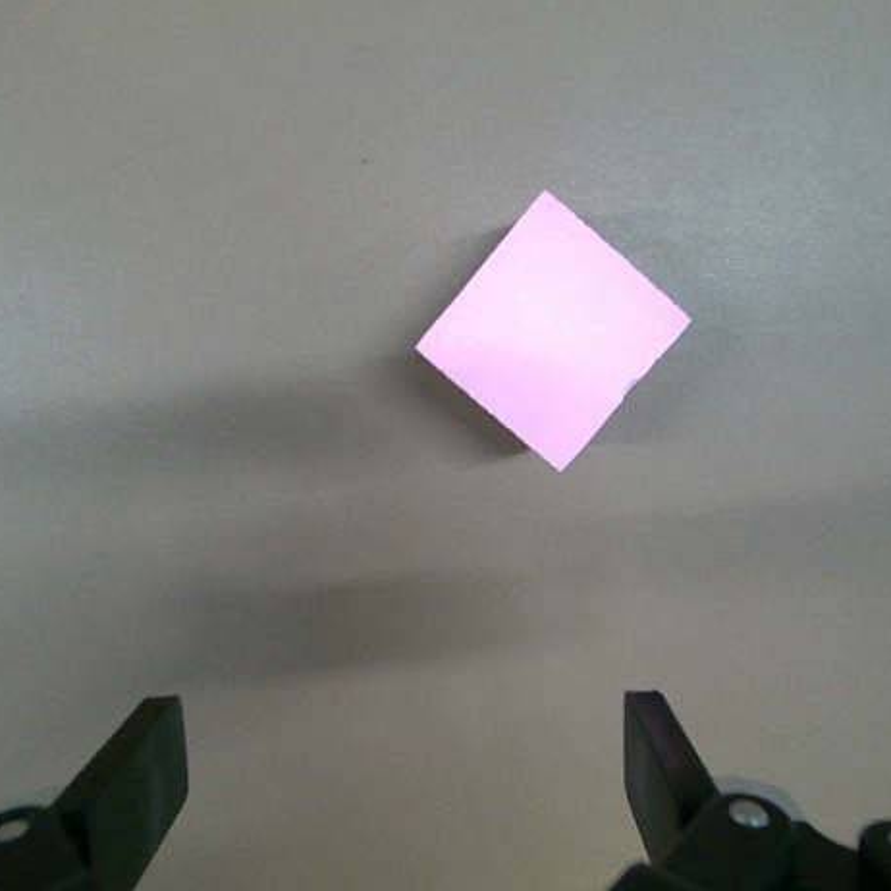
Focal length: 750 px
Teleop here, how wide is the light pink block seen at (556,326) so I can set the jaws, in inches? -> 2.3 inches
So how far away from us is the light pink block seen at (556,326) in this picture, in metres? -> 0.227 metres
